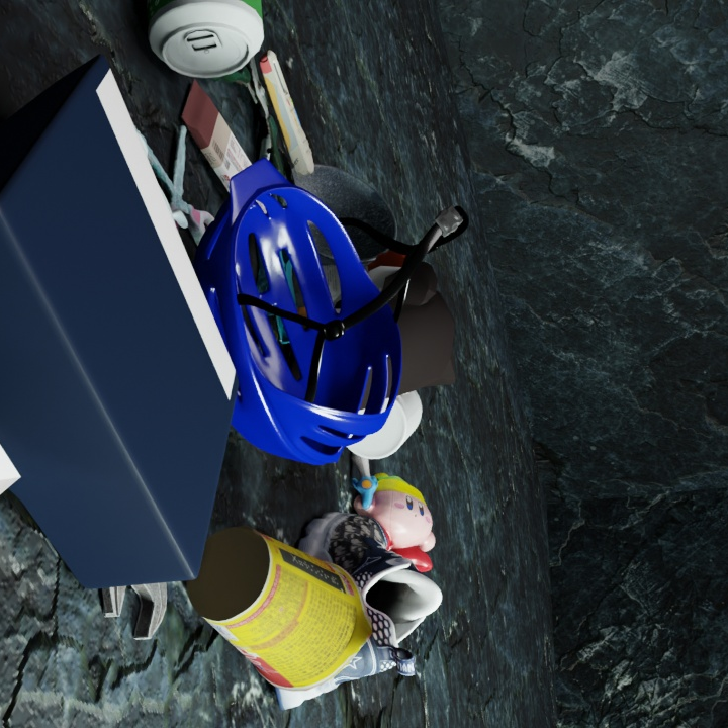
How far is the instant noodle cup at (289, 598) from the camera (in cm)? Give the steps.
Edge pixels: (212, 535), (347, 665)
Actual size ≈ 13.3 cm
Apparent size = √((347 - 212)² + (665 - 535)²) = 187 px
Focal length ≈ 930 px
Distance = focal length · actual size / apparent size = 930 · 13.3 / 187 = 66.1 cm
